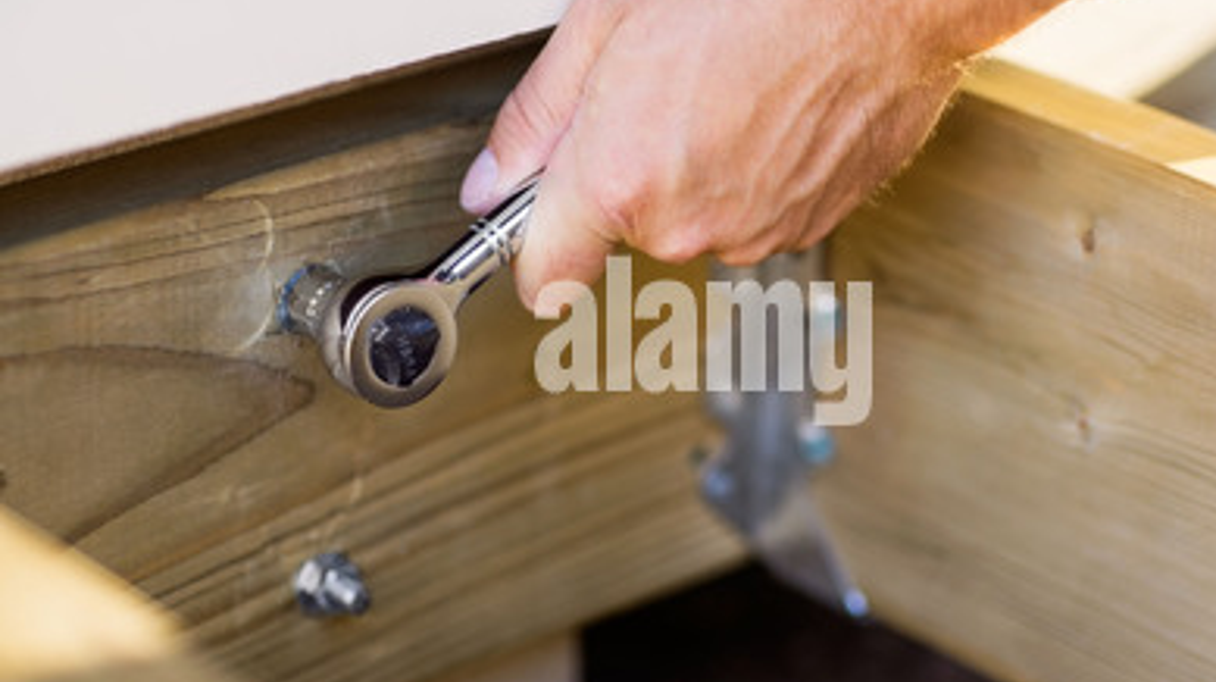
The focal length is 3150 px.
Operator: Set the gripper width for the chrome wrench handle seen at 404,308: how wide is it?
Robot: approx. 3.5 cm
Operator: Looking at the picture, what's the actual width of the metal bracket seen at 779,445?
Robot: approx. 5.0 cm
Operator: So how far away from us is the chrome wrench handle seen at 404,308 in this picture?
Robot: approx. 94.7 cm
